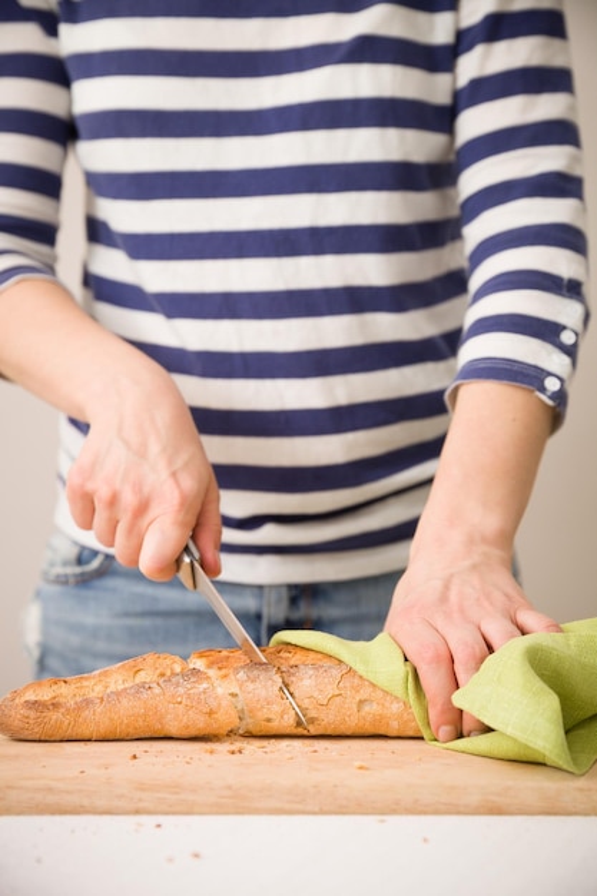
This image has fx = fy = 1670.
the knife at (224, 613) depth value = 106.6 centimeters
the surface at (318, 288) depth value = 123.6 centimeters
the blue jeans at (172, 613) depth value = 125.7 centimeters
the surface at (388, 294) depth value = 124.7 centimeters
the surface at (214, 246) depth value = 124.1 centimeters
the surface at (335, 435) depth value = 124.9 centimeters
